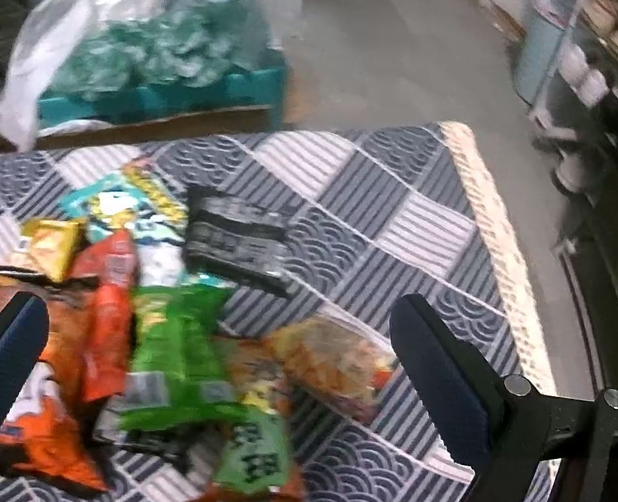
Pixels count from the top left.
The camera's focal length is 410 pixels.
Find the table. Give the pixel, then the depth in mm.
(403, 231), 387 millimeters
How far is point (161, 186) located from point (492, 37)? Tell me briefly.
About 1448 millimeters, straight-line.
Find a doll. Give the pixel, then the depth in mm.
The camera can't see the doll from here.
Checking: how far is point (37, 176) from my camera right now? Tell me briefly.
Roughly 355 millimeters.
